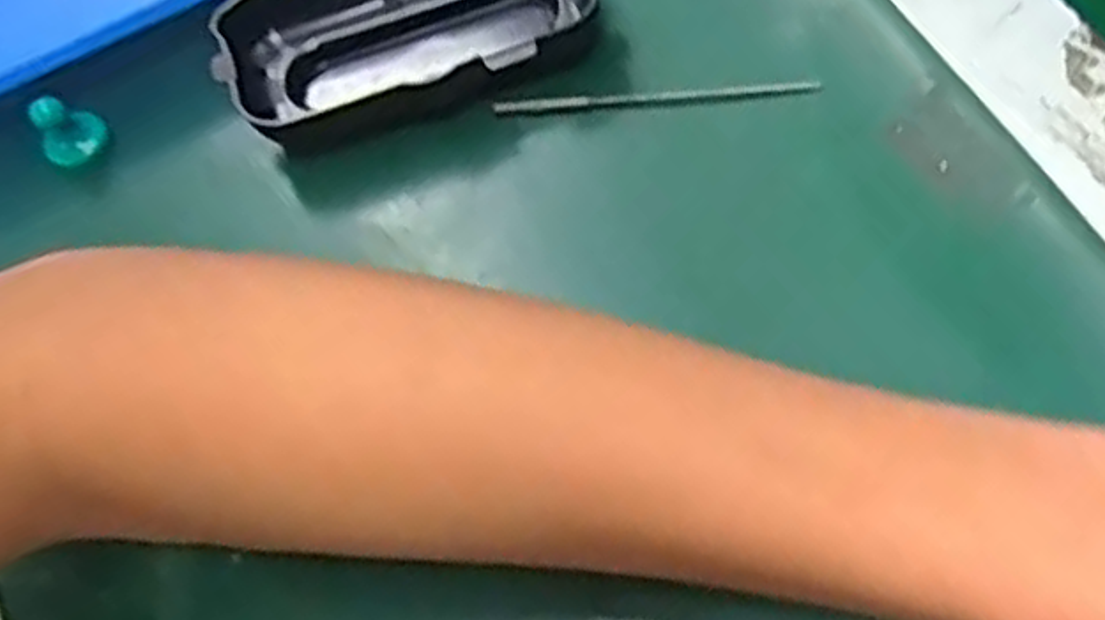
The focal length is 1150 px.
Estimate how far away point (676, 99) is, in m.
0.35
